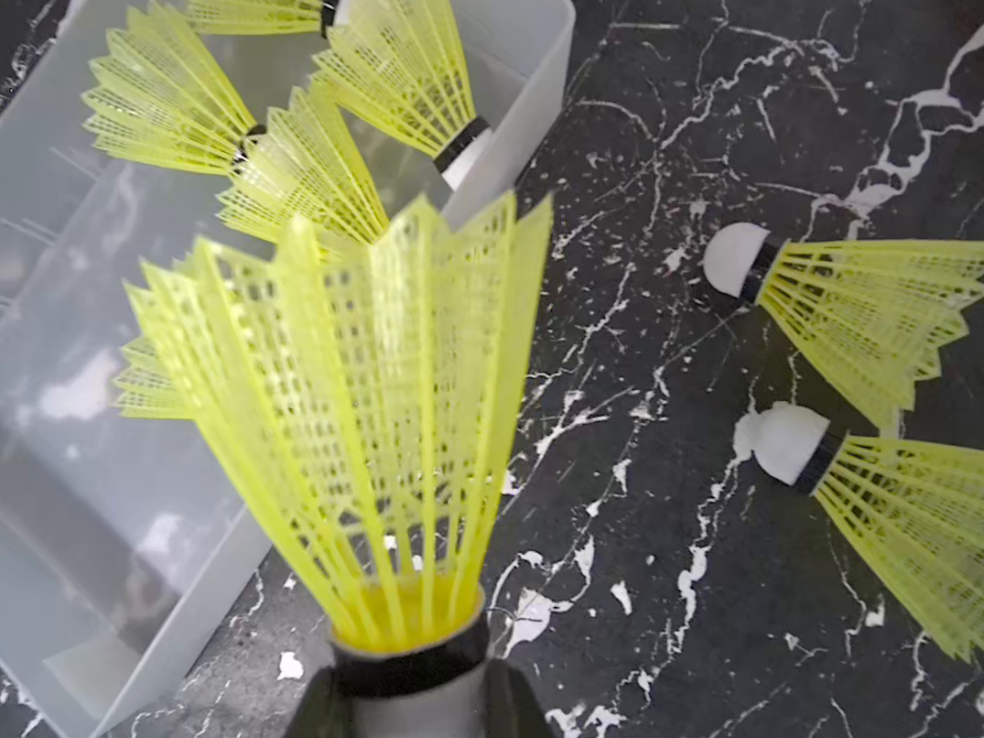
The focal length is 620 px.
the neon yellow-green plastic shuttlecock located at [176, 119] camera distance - 0.240 m
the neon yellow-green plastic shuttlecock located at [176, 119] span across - 0.059 m
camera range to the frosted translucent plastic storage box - 0.273 m
